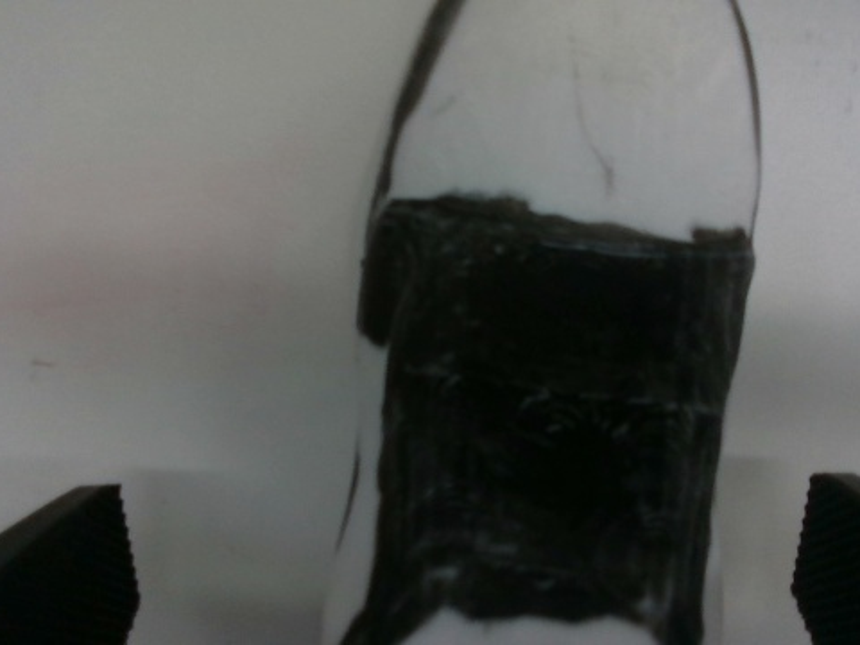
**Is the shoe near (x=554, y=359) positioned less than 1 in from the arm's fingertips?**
nope

